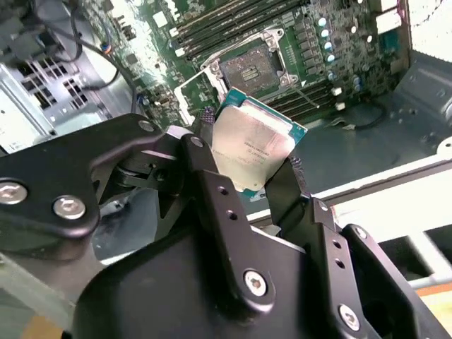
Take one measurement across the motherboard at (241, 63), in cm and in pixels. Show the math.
True span ≈ 31.6 cm
Endpoints: (121, 63), (399, 63)
Span in the image = 399 − 121 = 278 px
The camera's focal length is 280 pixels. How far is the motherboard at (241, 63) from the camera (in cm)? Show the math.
Distance from the camera = focal length × true span / span in the image = 280 × 31.6 / 278 = 31.8 cm
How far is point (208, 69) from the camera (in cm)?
32.5
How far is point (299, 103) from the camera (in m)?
0.352
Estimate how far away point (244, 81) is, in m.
0.339
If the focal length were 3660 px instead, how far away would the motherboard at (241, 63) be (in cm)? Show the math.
Distance from the camera = focal length × true span / span in the image = 3660 × 31.6 / 278 = 416.0 cm
